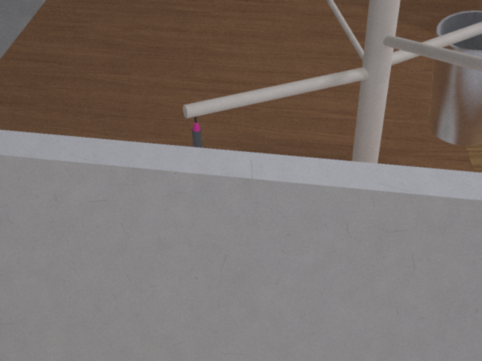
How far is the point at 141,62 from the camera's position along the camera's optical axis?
97.4 centimetres

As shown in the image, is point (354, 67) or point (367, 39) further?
point (354, 67)

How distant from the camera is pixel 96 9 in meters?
1.09

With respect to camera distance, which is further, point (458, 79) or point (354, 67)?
point (354, 67)

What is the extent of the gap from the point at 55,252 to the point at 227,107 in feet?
0.68

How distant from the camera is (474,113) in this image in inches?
26.20

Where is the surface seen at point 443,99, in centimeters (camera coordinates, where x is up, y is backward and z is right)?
(7.8, -67.3, 19.4)

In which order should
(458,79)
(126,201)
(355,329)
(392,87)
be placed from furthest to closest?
(392,87) > (458,79) > (355,329) > (126,201)

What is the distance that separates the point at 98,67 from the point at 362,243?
2.255 feet

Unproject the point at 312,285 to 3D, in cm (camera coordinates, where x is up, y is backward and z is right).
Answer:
(-5.8, -38.8, 4.0)

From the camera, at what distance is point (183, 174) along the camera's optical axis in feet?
1.14

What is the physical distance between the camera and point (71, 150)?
363 mm

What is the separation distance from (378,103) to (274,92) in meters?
0.10

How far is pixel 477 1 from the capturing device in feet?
3.55

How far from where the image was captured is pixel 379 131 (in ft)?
2.11

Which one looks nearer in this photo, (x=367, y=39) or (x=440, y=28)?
(x=367, y=39)

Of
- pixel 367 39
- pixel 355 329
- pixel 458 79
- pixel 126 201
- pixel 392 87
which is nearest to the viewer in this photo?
pixel 126 201

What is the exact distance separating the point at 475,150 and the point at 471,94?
0.591ft

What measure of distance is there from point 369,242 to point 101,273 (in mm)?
159

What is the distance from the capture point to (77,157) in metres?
0.36

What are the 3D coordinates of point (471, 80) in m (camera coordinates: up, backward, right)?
(0.092, -0.641, 0.210)

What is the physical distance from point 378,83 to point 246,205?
290 mm

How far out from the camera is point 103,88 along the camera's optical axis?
929mm
